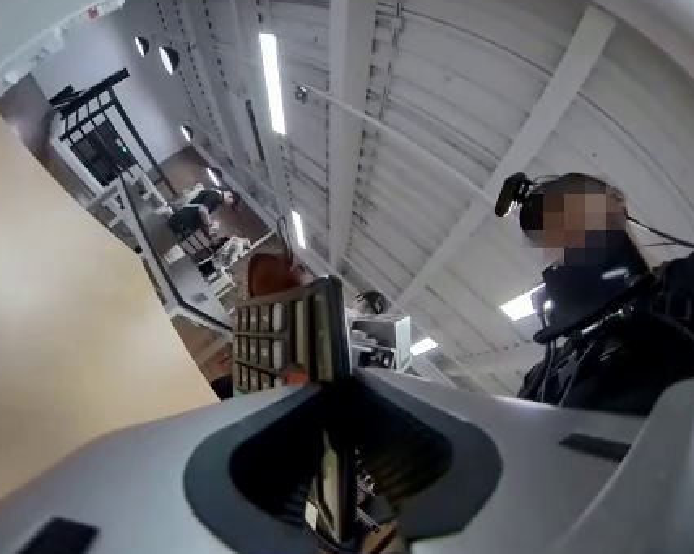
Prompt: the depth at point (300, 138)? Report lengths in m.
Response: That's 3.119 m.

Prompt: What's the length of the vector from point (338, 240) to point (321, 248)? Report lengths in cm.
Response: 63.5 cm

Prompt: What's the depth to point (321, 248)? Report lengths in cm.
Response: Depth: 464.7 cm.

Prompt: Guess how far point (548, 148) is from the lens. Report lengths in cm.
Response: Its depth is about 126.3 cm.

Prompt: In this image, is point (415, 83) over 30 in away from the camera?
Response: Yes.

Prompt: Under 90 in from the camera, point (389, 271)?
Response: No.

